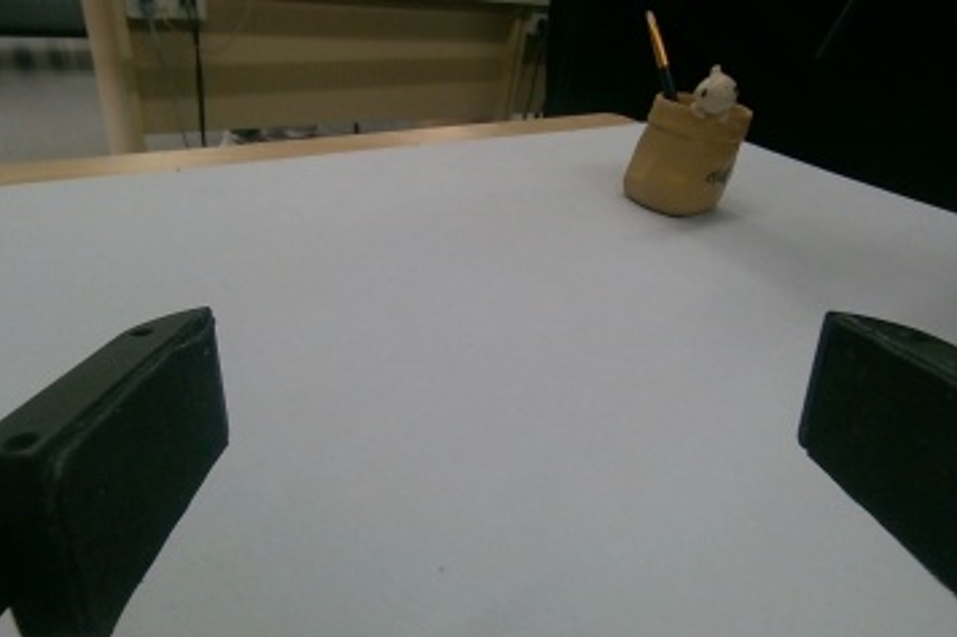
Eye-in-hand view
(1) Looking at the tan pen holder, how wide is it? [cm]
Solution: 7.1 cm
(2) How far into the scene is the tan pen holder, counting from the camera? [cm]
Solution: 43.0 cm
